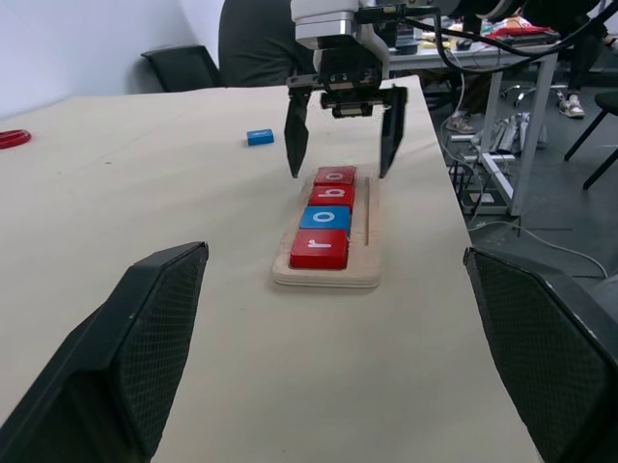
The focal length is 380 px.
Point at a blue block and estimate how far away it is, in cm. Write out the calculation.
Pixel: (333, 217)
Endpoints: (300, 220), (350, 220)
Size in the image = 350 - 300 = 50 px
Actual size: about 3.2 cm
Distance from the camera = focal length * actual size / size in the image = 380 * 3.2 / 50 = 24.3 cm
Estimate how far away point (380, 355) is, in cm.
17.8
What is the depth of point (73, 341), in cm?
6.1
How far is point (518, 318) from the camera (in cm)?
7.8
